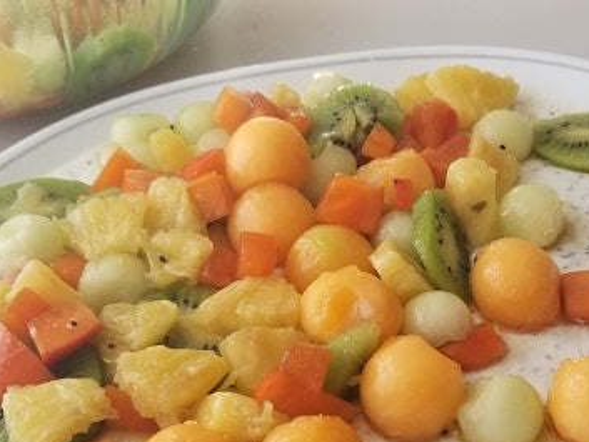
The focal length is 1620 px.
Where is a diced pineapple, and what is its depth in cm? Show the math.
Location: (169, 381)
Opposite edges: (117, 384), (227, 372)
Size in pixels = sqrt((227 - 117)**2 + (384 - 372)**2) = 111 px
Real size ~ 2.8 cm
Depth = focal length * real size / size in pixels = 1620 * 2.8 / 111 = 40.9 cm
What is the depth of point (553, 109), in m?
0.520
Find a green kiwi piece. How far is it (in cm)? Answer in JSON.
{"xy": [7, 207], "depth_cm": 48.0}
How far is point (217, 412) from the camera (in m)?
0.402
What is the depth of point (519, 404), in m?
0.401
